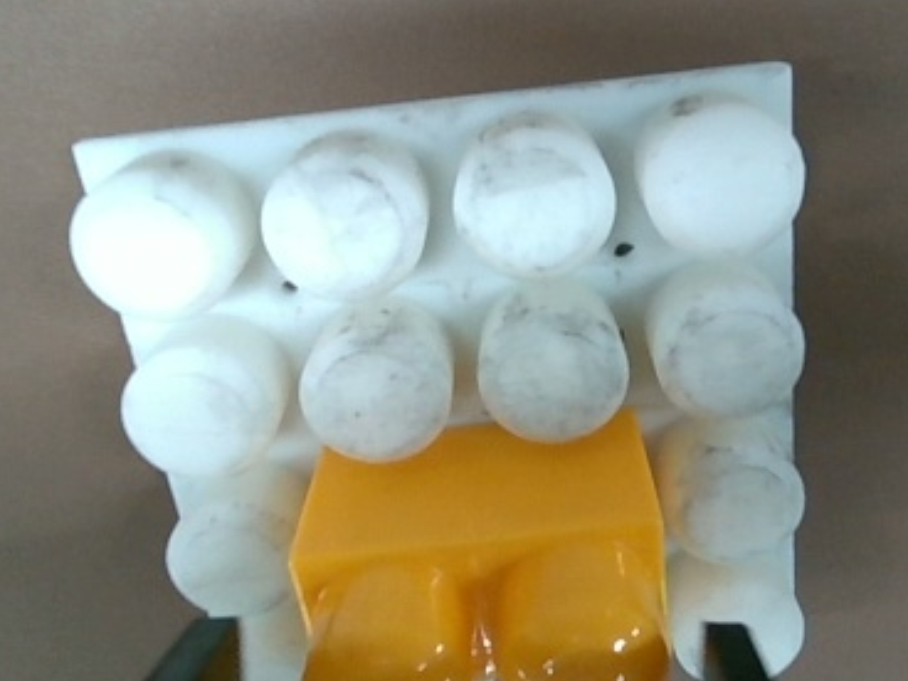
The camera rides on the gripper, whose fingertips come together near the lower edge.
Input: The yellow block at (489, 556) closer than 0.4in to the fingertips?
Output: Nope
